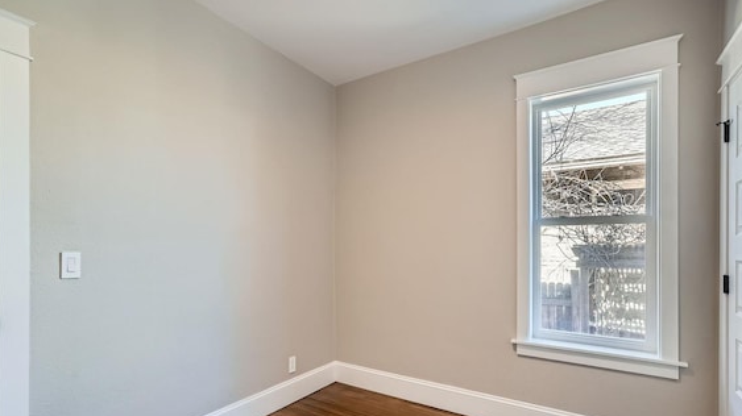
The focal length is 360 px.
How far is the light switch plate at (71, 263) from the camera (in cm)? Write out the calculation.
Edge pixels: (70, 251), (70, 279)
Actual size ≈ 13.8 cm
Size in the image = 279 − 251 = 28 px
Distance from the camera = focal length × actual size / size in the image = 360 × 13.8 / 28 = 177.4 cm
